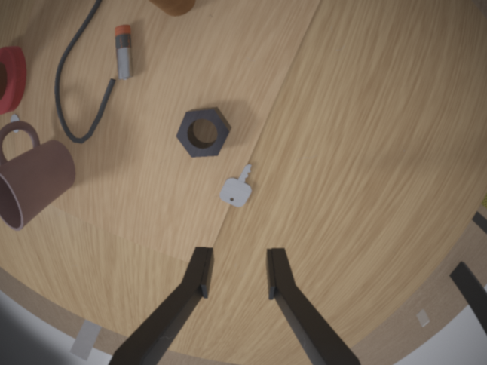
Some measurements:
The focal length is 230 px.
my fingertips and the nut, less than 60 mm apart?
[A] Yes [B] No
=> [B]
my fingertips and the key, less than 200 mm apart?
[A] No [B] Yes
=> [B]
my fingertips and the mug, less than 100 mm apart?
[A] No [B] Yes
=> [A]
my fingertips and the battery, less than 90 mm apart?
[A] No [B] Yes
=> [A]
my fingertips and point column 386, row 49, less than 100 mm apart?
[A] Yes [B] No
=> [B]
my fingertips and point column 90, row 14, less than 500 mm apart?
[A] Yes [B] No
=> [A]
In which direction and by how much should the end effector translate sideways to align with point column 223, row 255?
[A] left 24 mm [B] right 24 mm
=> [A]
